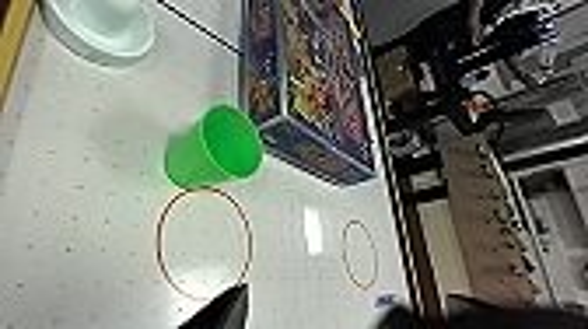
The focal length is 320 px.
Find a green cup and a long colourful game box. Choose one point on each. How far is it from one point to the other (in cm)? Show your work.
Green cup: pixel (222, 152), depth ≈ 36.8 cm
Long colourful game box: pixel (306, 106), depth ≈ 44.6 cm
Offset across the image ≈ 12.1 cm
Depth offset = 44.6 - 36.8 = 7.8 cm
Straight-line distance = √(offset across the image² + depth offset²) = √(12.1² + 7.8²) = 14.4 cm
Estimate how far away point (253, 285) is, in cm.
38.5
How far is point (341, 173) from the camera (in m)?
0.55
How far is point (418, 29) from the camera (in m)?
2.08
